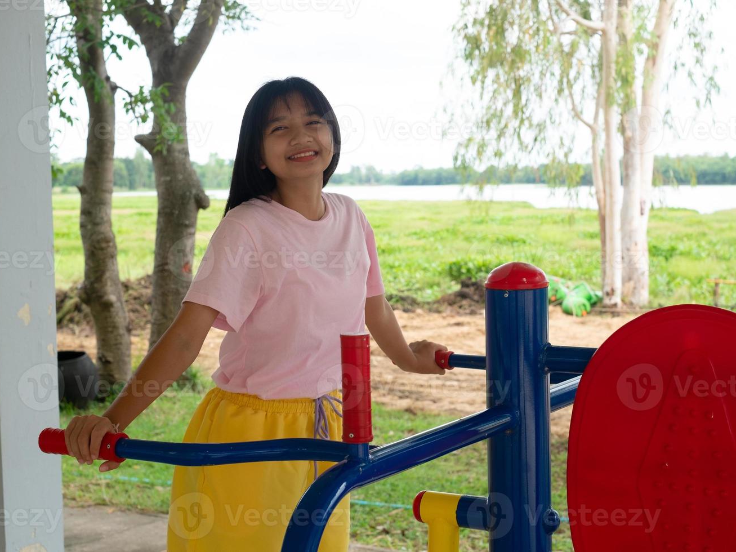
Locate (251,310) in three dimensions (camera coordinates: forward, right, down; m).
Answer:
(1.28, -0.17, 0.05)

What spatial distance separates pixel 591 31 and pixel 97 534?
5.16 metres

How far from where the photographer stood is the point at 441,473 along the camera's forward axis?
13.7 ft

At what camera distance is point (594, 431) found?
101cm

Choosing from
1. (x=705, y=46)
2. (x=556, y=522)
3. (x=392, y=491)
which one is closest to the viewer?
(x=556, y=522)

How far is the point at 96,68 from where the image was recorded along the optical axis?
179 inches

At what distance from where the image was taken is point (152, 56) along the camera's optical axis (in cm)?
471

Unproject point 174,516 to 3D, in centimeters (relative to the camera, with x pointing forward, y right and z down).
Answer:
(131, -29, 37)

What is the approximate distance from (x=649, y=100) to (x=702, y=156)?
79 centimetres

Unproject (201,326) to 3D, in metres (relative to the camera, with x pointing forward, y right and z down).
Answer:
(1.22, -0.24, 0.07)

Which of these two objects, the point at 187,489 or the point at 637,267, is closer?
the point at 187,489

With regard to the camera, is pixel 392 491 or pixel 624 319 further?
pixel 624 319

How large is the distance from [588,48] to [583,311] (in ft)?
6.74

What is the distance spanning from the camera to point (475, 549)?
10.8ft

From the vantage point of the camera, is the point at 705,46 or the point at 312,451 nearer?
the point at 312,451

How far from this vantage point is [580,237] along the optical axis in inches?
300

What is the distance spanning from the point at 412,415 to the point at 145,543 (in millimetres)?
2631

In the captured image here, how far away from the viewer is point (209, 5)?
443cm

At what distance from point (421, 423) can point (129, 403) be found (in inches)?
161

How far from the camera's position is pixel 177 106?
4.66 meters

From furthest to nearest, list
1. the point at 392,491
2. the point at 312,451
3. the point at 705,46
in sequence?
the point at 705,46
the point at 392,491
the point at 312,451

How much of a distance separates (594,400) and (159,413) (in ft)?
14.0

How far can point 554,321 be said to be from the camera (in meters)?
6.85
